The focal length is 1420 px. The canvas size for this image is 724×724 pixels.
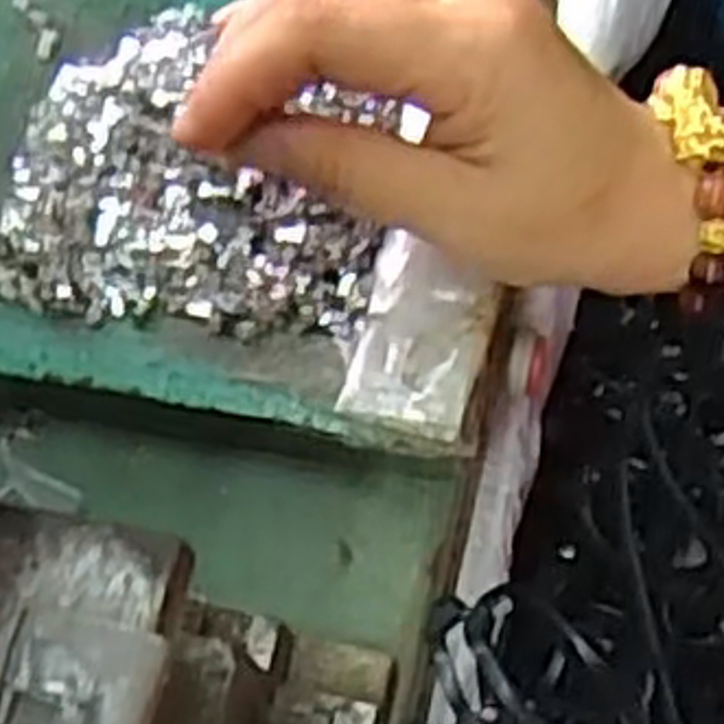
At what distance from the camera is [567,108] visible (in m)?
0.343

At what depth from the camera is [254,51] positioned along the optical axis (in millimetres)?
334

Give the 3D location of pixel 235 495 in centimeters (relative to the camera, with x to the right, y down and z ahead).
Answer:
(-3.4, 3.7, 40.1)

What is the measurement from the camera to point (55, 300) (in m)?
0.402

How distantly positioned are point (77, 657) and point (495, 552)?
0.693 feet

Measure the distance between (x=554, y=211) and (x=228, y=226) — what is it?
0.105 metres

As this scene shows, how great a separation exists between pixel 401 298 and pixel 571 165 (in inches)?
2.61

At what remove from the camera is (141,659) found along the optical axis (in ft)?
0.793

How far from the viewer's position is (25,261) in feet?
1.339

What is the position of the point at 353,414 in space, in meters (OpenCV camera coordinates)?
(-0.002, 0.014, 0.373)

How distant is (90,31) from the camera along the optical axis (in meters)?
0.440

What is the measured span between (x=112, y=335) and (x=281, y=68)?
0.096 m

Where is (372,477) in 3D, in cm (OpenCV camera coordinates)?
(0.3, 3.2, 39.9)

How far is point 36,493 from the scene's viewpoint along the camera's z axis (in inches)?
15.57

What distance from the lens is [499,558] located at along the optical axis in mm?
432

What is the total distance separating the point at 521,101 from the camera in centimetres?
33.6
